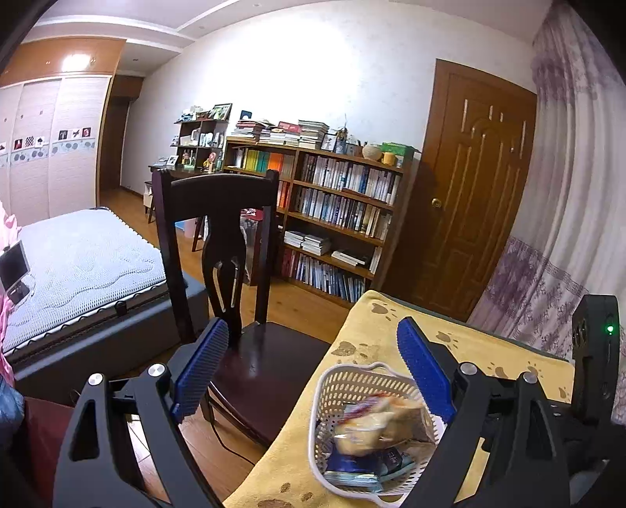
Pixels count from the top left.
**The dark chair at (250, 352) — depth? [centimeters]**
roughly 72.0cm

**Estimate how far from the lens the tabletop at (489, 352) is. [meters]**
roughly 0.423m

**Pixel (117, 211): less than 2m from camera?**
no

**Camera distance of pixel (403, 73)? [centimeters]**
roughly 135.4cm

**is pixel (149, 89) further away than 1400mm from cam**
yes

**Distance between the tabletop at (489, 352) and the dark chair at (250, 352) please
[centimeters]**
roughly 69.3cm

